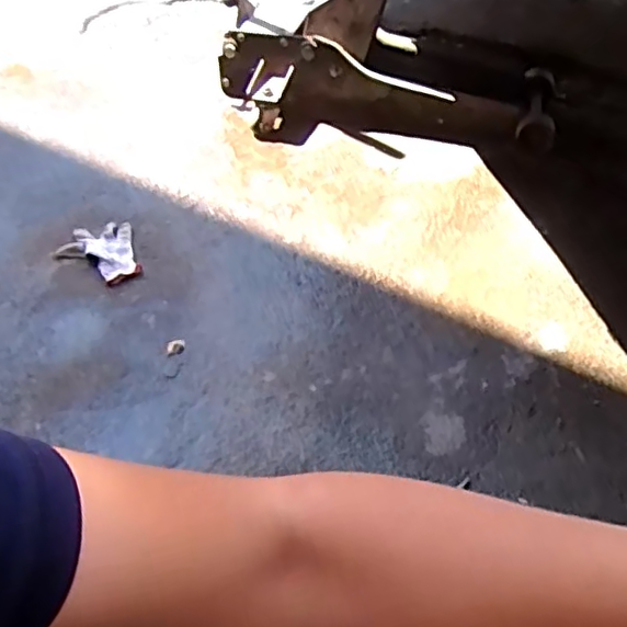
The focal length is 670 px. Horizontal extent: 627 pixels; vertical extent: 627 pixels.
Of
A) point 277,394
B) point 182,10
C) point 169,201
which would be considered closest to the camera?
point 277,394

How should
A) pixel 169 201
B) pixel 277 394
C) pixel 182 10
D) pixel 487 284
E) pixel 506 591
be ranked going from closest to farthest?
1. pixel 506 591
2. pixel 277 394
3. pixel 487 284
4. pixel 169 201
5. pixel 182 10

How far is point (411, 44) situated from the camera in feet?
5.05

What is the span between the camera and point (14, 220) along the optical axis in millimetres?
1335

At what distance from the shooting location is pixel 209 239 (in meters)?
1.25

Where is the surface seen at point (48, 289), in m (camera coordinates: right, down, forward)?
(-0.470, -0.042, 1.183)

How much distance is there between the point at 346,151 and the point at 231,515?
1.18 m

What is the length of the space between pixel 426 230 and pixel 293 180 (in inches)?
12.12

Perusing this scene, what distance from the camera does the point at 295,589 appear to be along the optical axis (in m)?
0.31

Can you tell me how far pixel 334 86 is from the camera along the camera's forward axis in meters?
1.44

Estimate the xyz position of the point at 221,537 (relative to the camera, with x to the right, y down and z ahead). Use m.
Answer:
(-0.041, 0.100, 0.299)

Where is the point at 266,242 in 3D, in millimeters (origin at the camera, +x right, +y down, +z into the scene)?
(-84, -128, 1207)

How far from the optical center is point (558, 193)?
1.32 meters

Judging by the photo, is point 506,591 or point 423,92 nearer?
point 506,591

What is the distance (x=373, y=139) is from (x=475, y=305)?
0.50m

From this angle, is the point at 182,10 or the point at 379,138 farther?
the point at 182,10

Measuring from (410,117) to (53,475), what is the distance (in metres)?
1.30

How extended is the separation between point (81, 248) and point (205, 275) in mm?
240

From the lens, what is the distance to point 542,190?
1337 mm

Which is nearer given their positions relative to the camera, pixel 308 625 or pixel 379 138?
pixel 308 625

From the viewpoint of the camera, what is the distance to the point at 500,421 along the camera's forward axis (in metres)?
0.93

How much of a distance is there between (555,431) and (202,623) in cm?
73.3

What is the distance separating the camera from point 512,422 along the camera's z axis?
0.93 m
